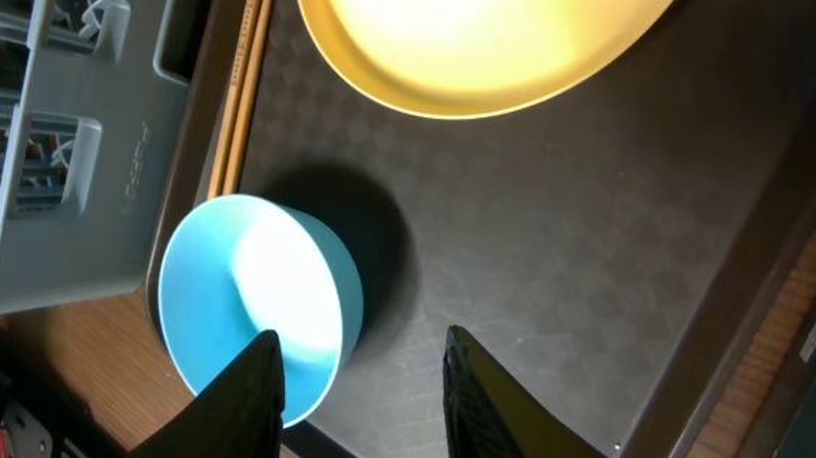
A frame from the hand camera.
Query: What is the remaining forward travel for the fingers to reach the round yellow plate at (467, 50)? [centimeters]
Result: 16.0 cm
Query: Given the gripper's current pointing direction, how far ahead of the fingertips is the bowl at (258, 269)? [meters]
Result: 0.168 m
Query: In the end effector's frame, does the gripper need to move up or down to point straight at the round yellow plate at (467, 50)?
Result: Up
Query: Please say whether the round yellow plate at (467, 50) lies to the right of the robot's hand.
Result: Yes
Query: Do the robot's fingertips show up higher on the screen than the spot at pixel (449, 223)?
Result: No
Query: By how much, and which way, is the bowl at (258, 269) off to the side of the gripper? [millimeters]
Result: 59 mm left
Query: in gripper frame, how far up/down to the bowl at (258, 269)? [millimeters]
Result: 86 mm down
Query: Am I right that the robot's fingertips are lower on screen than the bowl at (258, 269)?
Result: Yes
